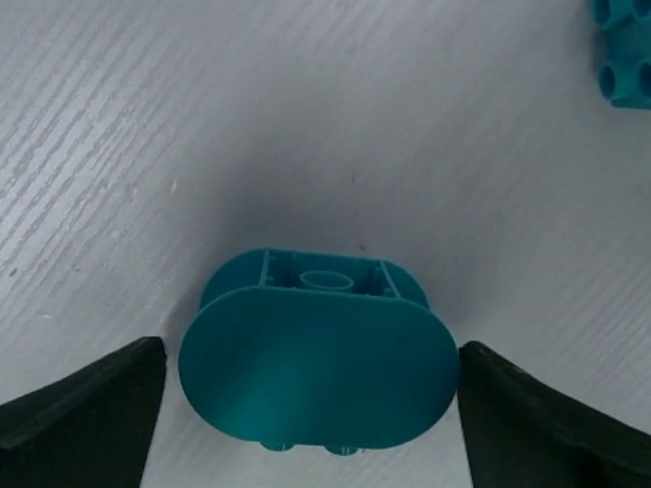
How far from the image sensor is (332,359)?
12.3 centimetres

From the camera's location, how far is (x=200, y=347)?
0.398ft

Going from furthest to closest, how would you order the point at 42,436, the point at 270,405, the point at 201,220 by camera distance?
1. the point at 201,220
2. the point at 270,405
3. the point at 42,436

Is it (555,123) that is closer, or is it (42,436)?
(42,436)

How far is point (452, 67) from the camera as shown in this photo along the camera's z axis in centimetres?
14.0

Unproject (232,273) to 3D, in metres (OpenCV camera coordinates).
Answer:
(-0.024, 0.008, 0.144)

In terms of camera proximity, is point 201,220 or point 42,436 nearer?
point 42,436

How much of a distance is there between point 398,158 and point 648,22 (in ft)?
0.20

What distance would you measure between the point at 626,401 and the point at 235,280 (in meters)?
0.12

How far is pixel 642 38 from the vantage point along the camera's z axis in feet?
0.41

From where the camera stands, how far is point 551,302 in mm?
157

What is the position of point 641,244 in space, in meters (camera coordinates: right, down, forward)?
(0.086, 0.000, 0.155)

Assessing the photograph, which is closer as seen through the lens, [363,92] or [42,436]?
[42,436]

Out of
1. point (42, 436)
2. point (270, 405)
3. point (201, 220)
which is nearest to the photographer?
point (42, 436)

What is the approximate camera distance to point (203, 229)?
5.75 inches

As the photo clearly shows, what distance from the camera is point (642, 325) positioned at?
0.16 meters

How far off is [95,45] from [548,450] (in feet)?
0.41

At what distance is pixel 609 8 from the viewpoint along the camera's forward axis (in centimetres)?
13.3

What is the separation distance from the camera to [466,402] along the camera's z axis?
13.6cm

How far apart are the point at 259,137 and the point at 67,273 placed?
61mm

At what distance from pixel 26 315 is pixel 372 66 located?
109mm

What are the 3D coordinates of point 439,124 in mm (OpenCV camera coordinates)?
(28, -29, 143)
